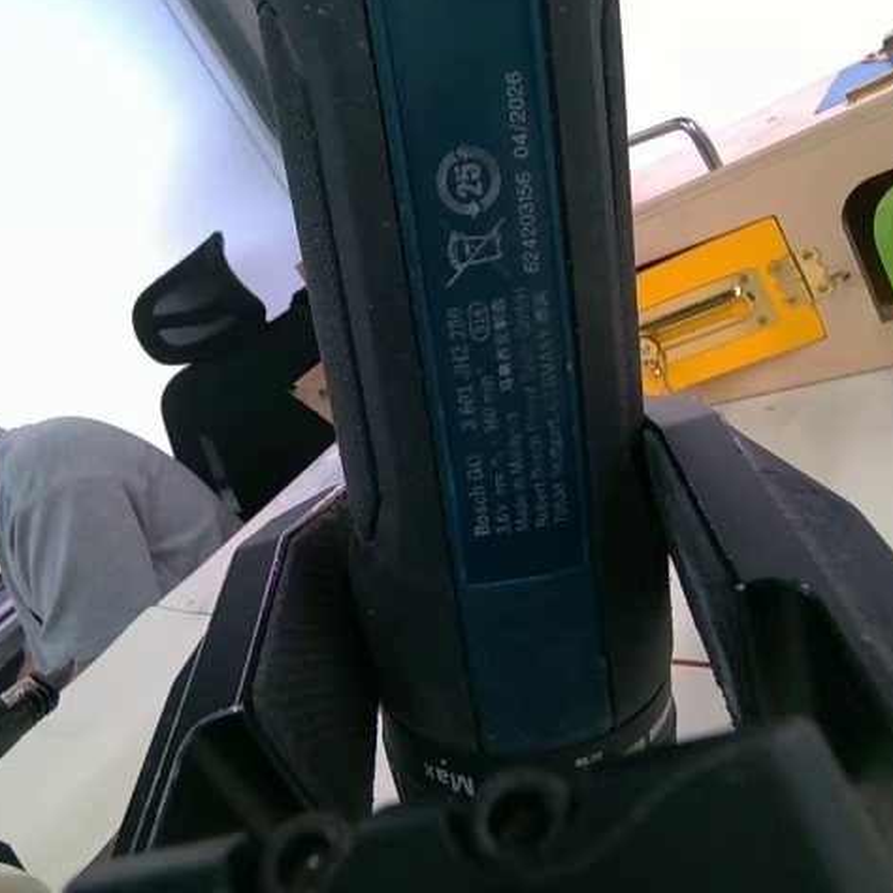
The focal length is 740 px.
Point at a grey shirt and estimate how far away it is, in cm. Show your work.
Location: (102, 520)
Edges: (4, 578), (152, 447)
Span in the image = √((152 − 4)² + (578 − 447)²) = 198 px
Actual span ≈ 24.9 cm
Depth = focal length × actual span / span in the image = 740 × 24.9 / 198 = 93.1 cm
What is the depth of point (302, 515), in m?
0.078
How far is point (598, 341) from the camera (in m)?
0.066
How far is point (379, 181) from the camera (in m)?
0.061
